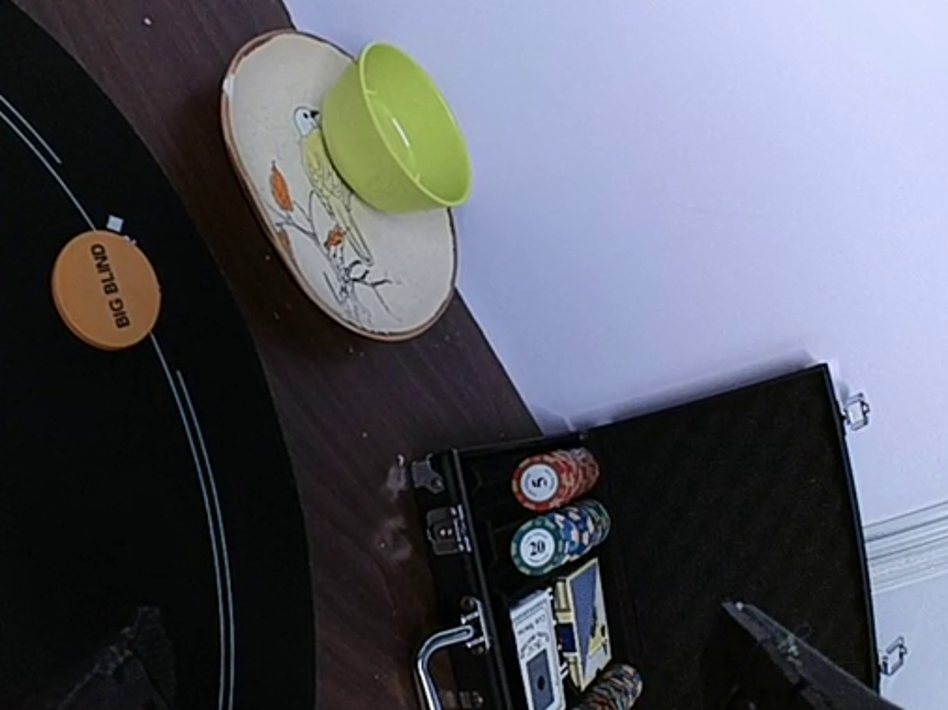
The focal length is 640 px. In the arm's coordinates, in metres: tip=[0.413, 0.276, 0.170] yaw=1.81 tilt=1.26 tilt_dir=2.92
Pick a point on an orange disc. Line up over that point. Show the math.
Orange disc: pixel (107, 295)
Where the gripper would land: (69, 641)
Gap right in the picture ≈ -0.018 m, ignoring height (the point only appears right of the landing spot because of the viewpoint)
Gap up in the picture ≈ 0.128 m
Picture right, in the arm's axes = (cos(yaw), sin(yaw)) = (cos(1.81), sin(1.81)) = (-0.237, 0.972)
Picture up, in the arm's axes = (-sin(yaw), cos(yaw)) = (-0.972, -0.237)
Move = gap right × picture right + gap up × picture up = -0.018 × (-0.237, 0.972) + 0.128 × (-0.972, -0.237) = (-0.120, -0.048) m
Goal = tip + move = (0.413, 0.276) + (-0.120, -0.048) = (0.293, 0.228) m
Length of the move = √((-0.120)² + (-0.048)²) = 0.129 m
Lined up before moving (within 0.02 m)? 0.129 ≥ 0.02, so no
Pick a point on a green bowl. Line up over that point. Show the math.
Green bowl: pixel (394, 96)
Where the gripper would land: (69, 641)
Gap right in the picture ≈ 0.097 m
Gap up in the picture ≈ 0.339 m
Picture right, in the arm's axes = (cos(yaw), sin(yaw)) = (cos(1.81), sin(1.81)) = (-0.237, 0.972)
Picture up, in the arm's axes = (-sin(yaw), cos(yaw)) = (-0.972, -0.237)
Move = gap right × picture right + gap up × picture up = 0.097 × (-0.237, 0.972) + 0.339 × (-0.972, -0.237) = (-0.352, 0.014) m
Goal = tip + move = (0.413, 0.276) + (-0.352, 0.014) = (0.061, 0.290) m
Length of the move = √((-0.352)² + 0.014²) = 0.352 m
Lined up before moving (within 0.02 m)? 0.352 ≥ 0.02, so no
